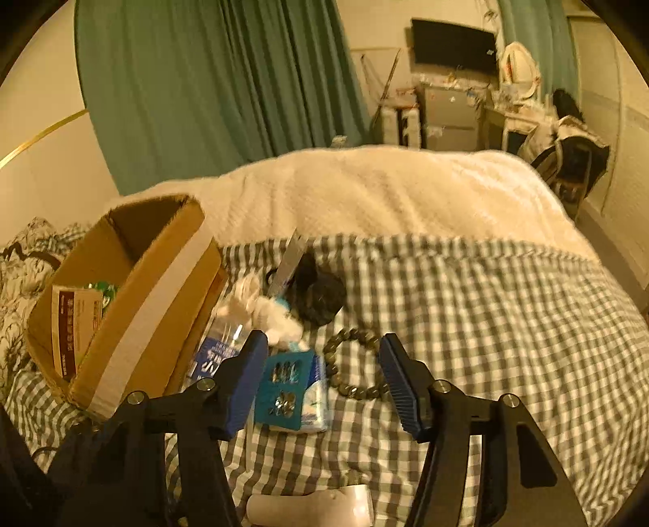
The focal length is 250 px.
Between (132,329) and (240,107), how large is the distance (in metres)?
2.15

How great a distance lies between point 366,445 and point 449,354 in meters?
0.12

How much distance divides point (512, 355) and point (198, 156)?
67.32 inches

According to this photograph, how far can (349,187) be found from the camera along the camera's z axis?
37.4 centimetres

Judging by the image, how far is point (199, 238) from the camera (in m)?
0.28

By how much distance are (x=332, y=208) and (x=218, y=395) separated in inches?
12.63

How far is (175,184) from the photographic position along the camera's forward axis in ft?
2.08

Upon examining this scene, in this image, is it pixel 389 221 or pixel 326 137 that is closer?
pixel 389 221

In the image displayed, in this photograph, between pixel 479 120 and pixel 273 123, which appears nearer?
pixel 479 120

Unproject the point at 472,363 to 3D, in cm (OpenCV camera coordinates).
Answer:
(14.1, 8.8, 19.7)

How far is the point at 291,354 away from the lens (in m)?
0.21

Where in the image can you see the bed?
(487, 324)

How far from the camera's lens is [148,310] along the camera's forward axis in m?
0.20

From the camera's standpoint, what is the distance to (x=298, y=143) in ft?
6.98

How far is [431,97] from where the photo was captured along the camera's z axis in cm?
130.4

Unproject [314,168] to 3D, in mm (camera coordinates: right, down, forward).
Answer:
(-19, -191, 435)

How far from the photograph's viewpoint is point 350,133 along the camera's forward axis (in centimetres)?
193.6

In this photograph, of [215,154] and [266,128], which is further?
[266,128]
